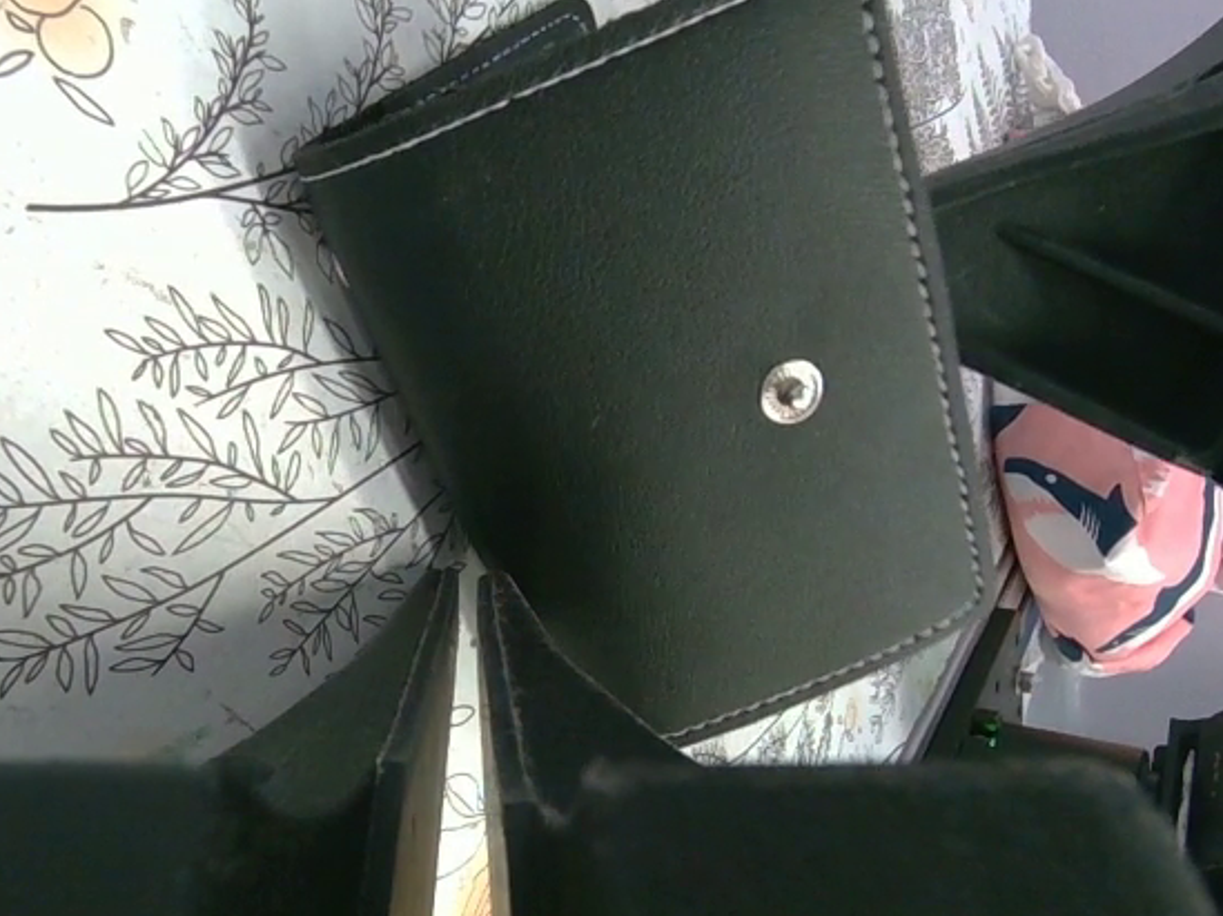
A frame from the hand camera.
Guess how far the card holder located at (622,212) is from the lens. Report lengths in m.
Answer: 0.120
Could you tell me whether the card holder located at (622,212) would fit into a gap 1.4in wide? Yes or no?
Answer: no
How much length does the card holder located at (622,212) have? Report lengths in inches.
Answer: 4.6
